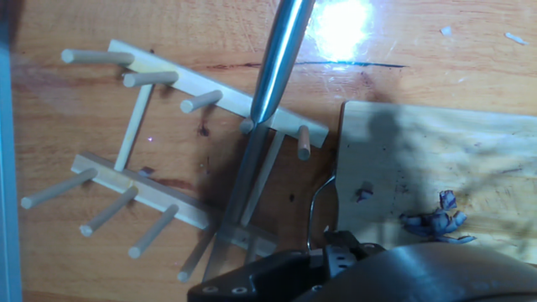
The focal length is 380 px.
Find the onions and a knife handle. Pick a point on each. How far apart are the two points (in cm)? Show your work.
Onions: pixel (436, 221), depth ≈ 34.3 cm
Knife handle: pixel (282, 50), depth ≈ 24.9 cm
Gap in the image plane ≈ 19.1 cm
Depth gap = 34.3 − 24.9 = 9.4 cm
Distance = √(gap in the image plane² + depth gap²) = √(19.1² + 9.4²) = 21.3 cm
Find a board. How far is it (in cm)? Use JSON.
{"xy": [454, 159], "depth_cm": 34.1}
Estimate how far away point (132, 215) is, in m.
0.392
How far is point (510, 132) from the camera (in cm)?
33.4
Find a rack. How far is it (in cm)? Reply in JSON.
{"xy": [159, 193], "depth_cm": 36.6}
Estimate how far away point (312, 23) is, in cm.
34.4
